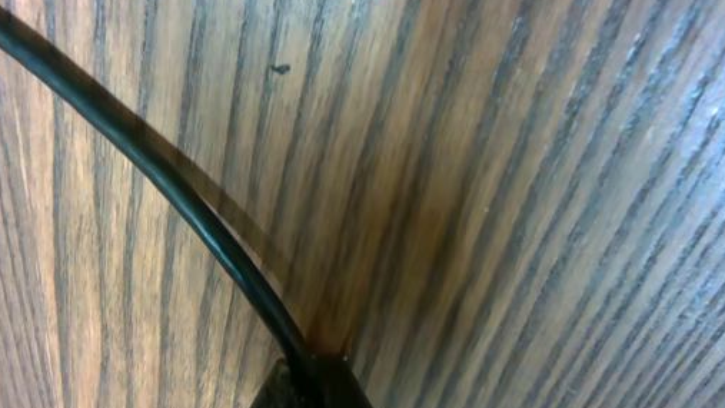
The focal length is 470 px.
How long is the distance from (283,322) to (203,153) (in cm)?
3.5

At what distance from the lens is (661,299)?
0.077 meters

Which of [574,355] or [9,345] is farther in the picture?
[9,345]

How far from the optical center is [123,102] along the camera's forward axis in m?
0.080

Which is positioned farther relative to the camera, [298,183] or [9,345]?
[9,345]

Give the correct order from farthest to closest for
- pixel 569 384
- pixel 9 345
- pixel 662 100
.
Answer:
pixel 9 345 → pixel 569 384 → pixel 662 100

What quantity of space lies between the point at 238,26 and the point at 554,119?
0.049 m

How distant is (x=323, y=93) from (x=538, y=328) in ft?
0.178

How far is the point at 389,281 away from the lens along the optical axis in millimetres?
85

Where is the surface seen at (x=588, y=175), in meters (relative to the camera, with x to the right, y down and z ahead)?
(0.033, -0.004, 0.071)

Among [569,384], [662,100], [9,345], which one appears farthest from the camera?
[9,345]

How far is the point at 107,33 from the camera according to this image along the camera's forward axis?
0.076 metres

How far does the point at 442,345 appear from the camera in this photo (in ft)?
0.288

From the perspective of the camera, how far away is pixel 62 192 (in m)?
0.091

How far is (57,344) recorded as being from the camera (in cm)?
11.0

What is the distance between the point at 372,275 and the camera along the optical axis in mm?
85

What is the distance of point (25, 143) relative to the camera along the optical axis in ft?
0.288

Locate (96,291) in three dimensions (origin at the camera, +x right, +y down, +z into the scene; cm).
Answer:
(-6.0, 2.0, 10.0)

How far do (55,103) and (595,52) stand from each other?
9.1 centimetres

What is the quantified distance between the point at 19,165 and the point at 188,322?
0.048 metres

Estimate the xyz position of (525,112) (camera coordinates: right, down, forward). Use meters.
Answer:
(0.023, -0.013, 0.069)

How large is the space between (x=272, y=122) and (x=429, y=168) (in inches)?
1.06
